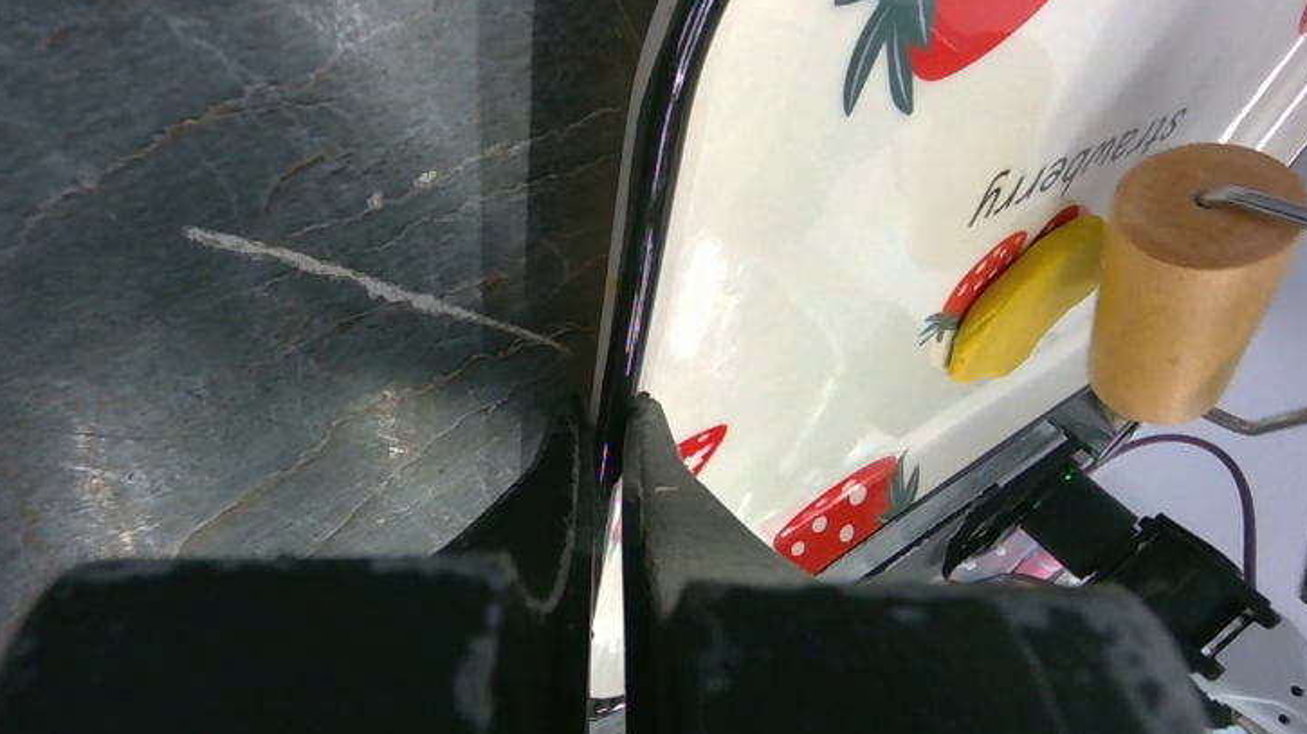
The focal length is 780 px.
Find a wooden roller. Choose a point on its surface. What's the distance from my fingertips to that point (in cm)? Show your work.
Where the fingertips would meet: at (611, 412), depth ≈ 14.9 cm
Wooden roller: at (1196, 258), depth ≈ 19.3 cm
Forward = object depth − fingertip depth = 19.3 − 14.9 = 4.4 cm
Right of the fingertips ≈ 14.5 cm
Down from the fingertips ≈ -3.3 cm
Distance = √(forward² + right² + down²) = √(4.4² + 14.5² + (-3.3)²) = 15.5 cm
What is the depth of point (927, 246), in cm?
19.6
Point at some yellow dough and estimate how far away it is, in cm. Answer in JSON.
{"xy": [1041, 285], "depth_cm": 24.5}
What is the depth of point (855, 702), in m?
0.03
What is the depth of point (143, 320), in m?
0.09
